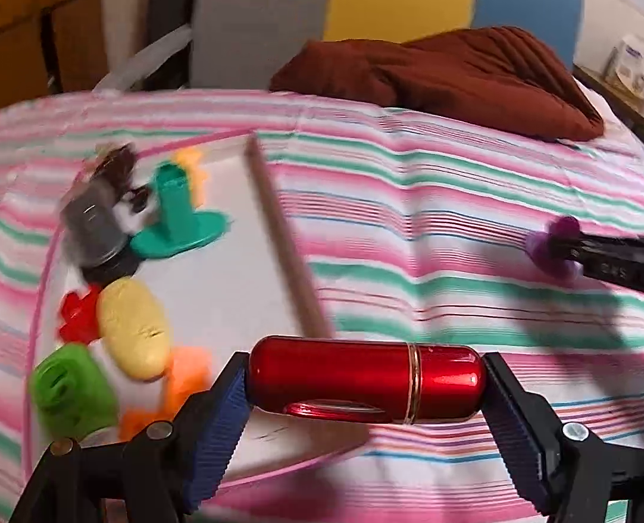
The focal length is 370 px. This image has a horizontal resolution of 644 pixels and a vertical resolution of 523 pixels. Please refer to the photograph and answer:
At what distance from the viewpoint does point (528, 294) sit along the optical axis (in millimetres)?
251

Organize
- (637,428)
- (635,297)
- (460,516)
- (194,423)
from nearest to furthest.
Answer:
(194,423) < (460,516) < (637,428) < (635,297)

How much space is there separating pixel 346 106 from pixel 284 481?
0.425 meters

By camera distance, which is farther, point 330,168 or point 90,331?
point 330,168

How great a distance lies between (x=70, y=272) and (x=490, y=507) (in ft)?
1.076

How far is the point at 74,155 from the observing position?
0.360 m

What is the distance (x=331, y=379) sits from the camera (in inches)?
3.86

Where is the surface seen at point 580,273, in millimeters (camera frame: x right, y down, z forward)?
(235, 12, 274)

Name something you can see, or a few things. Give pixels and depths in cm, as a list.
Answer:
- pink tray (285, 247): 25.5 cm

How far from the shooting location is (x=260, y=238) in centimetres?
27.1

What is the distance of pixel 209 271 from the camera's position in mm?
250

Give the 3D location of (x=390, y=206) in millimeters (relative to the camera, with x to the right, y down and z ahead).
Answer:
(60, -49, 316)

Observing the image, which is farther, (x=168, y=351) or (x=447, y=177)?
(x=447, y=177)

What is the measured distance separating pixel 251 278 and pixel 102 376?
0.390ft

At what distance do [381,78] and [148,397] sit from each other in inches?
18.58

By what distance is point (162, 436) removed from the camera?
70 millimetres

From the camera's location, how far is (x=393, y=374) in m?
0.096

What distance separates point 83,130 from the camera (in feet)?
1.315
